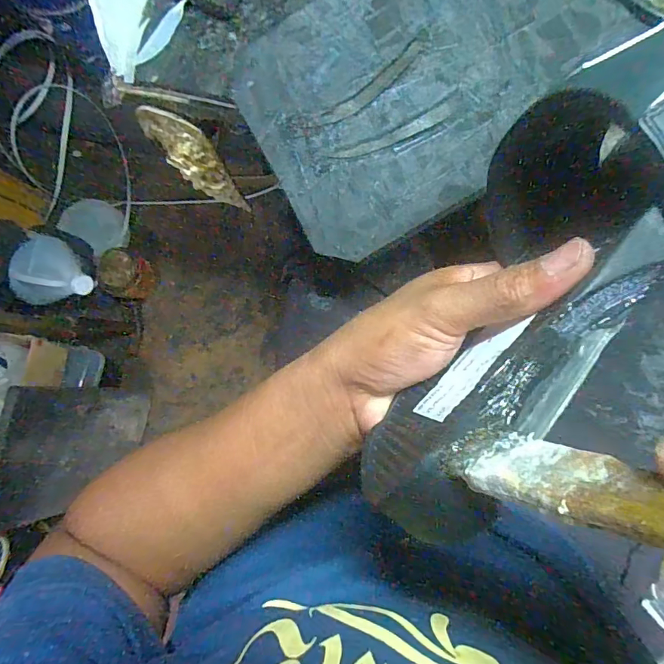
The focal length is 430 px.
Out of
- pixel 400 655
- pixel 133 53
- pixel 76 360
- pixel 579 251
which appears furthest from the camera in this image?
pixel 133 53

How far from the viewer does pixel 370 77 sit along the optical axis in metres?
0.373

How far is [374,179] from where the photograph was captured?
36.5 cm

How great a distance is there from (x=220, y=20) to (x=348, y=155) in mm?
192

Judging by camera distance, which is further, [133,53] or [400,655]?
[133,53]

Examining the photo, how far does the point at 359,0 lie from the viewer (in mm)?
375

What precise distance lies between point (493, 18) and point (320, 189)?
7.82 inches

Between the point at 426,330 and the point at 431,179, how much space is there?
212 millimetres

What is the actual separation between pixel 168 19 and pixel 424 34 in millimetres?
248

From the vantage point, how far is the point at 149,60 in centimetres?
42.5

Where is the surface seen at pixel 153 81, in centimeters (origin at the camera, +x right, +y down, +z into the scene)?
(-18.0, -25.3, 43.4)

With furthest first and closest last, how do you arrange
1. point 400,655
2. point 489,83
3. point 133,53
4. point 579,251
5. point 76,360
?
point 133,53, point 489,83, point 76,360, point 400,655, point 579,251

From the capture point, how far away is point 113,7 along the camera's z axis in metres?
0.396

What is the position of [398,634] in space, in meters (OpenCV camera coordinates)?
(0.032, 0.144, 0.205)

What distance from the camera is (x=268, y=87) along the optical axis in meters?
0.385

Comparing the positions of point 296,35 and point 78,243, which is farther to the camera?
point 296,35

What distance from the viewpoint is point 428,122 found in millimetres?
363

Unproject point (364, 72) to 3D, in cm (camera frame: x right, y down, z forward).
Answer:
(2.8, -22.5, 37.4)

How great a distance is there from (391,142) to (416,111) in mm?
33

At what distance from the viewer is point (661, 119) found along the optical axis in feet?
0.486

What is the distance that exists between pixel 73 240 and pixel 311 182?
191 mm

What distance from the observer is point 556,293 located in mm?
162

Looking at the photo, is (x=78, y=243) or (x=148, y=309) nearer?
(x=78, y=243)
